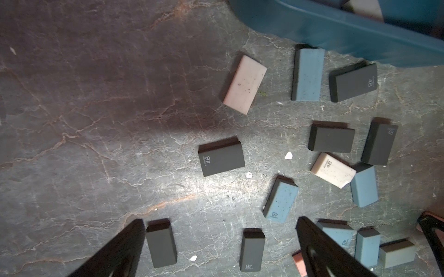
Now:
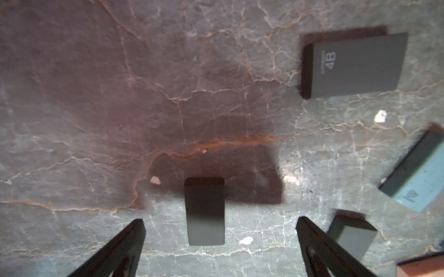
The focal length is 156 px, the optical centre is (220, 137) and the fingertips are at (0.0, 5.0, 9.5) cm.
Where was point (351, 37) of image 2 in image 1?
[216, 147]
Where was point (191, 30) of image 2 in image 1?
[138, 152]
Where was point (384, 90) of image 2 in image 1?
[239, 167]
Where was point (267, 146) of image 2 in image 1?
[191, 200]
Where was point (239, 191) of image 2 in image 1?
[181, 228]
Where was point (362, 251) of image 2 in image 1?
[261, 252]
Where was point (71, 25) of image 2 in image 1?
[74, 159]
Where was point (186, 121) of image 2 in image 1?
[143, 195]
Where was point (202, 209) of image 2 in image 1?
[158, 244]
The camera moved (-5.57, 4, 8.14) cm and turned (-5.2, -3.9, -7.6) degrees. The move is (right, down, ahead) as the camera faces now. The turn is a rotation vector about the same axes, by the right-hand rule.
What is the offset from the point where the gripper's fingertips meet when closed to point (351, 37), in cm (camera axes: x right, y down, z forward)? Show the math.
Match in image 1: (216, 147)
Lens distortion: small
Corrected for the turn = (216, 147) rotated by (5.2, 3.9, 7.6) degrees = (226, 133)
Shift in x = 226 - 351 = -125 px
Pixels from centre = 226 - 220 = 6 px
Depth = (focal length · move right - pixels from centre · move ahead) / shift = (156 · (-5.57) - 6 · 8.14) / (-125) = (-868.92 - 48.84) / (-125) = -917.76 / (-125) = 7.3 cm
Right of the camera ≈ 6.2 cm
Down from the camera ≈ -4.4 cm
Offset = (right, down, depth) - fingertips = (6.2, -4.4, 7.3) - (0.0, 5.0, 9.5) = (6.2, -9.4, -2.2) cm
Between the fingers? no
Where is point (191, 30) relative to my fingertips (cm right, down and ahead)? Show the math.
Match in image 1: (138, 152)
Lens distortion: small, but non-square pixels can throw off triangulation
Estimated depth ≈ 7.9 cm
Right of the camera ≈ -1.5 cm
Down from the camera ≈ -5.1 cm
Offset = (right, down, depth) - fingertips = (-1.5, -5.1, 7.9) - (0.0, 5.0, 9.5) = (-1.5, -10.1, -1.6) cm
Between the fingers? no
